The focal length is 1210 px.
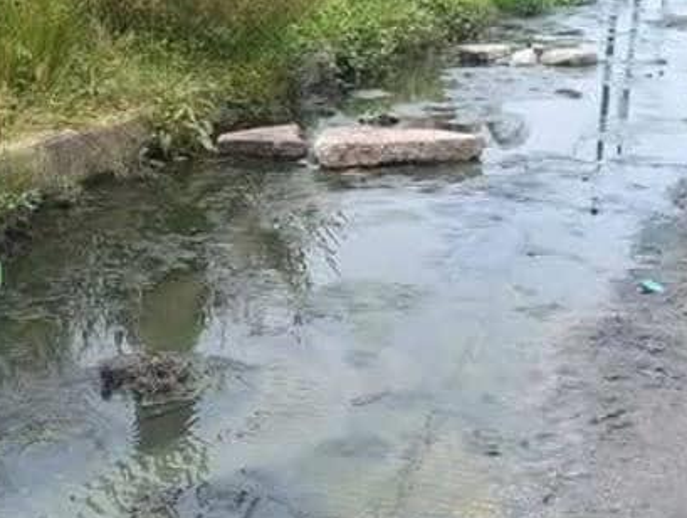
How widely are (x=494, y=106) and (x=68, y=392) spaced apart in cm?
527

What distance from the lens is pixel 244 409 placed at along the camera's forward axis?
3.31 m

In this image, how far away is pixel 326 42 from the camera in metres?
8.67

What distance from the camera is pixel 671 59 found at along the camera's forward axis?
10842 mm

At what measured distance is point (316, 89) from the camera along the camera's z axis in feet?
27.3

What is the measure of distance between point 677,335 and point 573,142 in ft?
10.6

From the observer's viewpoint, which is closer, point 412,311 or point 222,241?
point 412,311

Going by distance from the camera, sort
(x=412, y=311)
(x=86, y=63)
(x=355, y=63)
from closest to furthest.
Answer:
(x=412, y=311) → (x=86, y=63) → (x=355, y=63)

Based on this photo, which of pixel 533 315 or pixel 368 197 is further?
pixel 368 197

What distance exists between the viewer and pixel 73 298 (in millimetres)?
4180

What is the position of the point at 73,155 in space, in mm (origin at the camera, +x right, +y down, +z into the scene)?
(-1171, -448, 5251)

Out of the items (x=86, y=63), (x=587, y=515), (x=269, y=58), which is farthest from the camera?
(x=269, y=58)

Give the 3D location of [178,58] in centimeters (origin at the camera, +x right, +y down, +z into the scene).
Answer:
(-91, -111, 671)

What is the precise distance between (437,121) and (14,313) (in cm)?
401

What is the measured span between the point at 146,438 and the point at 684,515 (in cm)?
133

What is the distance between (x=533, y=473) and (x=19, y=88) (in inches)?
134

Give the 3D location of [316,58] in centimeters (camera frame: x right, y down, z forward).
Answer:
(-18, -138, 829)

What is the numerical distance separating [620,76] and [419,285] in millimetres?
5829

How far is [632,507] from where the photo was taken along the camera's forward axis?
2.75 metres

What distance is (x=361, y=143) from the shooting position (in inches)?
244

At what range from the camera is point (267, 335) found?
3876 millimetres

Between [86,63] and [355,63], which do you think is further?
[355,63]

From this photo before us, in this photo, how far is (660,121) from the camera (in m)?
7.62
